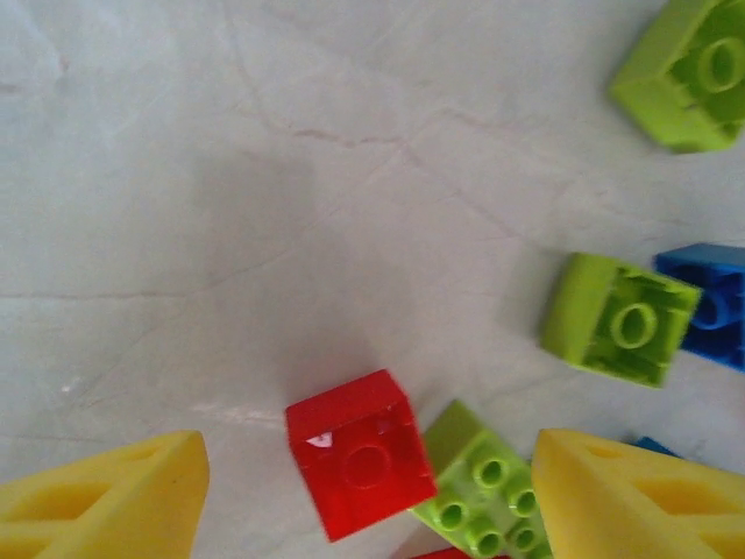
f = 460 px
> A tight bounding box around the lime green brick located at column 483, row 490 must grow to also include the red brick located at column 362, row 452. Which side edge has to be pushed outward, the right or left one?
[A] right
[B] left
[B] left
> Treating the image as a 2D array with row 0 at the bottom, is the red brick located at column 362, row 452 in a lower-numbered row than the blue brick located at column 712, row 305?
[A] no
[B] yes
[B] yes
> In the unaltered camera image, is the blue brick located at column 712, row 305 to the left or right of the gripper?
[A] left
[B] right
[B] right
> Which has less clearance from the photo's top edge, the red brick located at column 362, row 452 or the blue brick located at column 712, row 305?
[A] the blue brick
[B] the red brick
[A] the blue brick
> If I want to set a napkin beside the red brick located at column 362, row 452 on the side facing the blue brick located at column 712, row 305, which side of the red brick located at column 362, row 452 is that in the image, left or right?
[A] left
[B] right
[B] right
